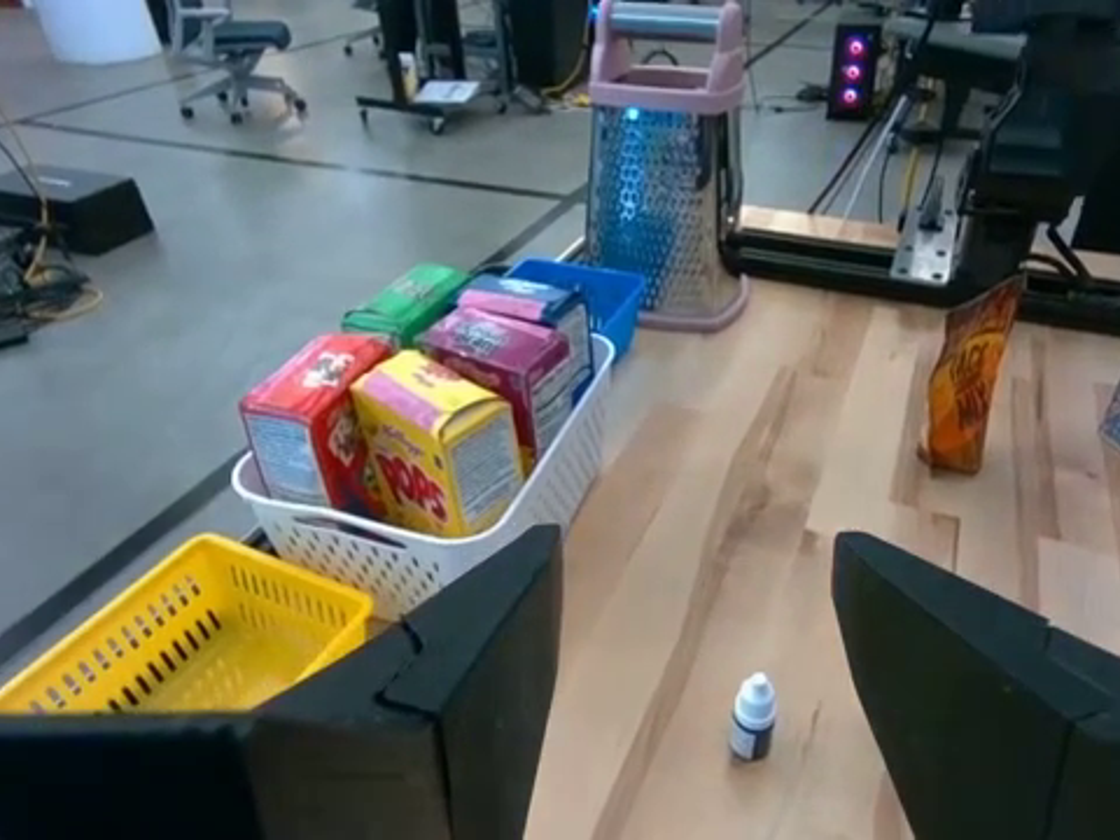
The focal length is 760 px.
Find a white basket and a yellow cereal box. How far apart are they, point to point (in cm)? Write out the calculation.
White basket: at (400, 563), depth ≈ 35.2 cm
Yellow cereal box: at (435, 421), depth ≈ 32.0 cm
Gap in the image plane ≈ 7.1 cm
Depth gap = 35.2 − 32.0 = 3.2 cm
Distance = √(gap in the image plane² + depth gap²) = √(7.1² + 3.2²) = 7.8 cm
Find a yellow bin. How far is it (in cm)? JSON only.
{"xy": [229, 626], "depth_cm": 39.3}
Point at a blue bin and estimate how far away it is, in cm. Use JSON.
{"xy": [612, 290], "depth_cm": 61.4}
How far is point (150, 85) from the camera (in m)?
4.681
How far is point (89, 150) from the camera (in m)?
3.725
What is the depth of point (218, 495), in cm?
175.3
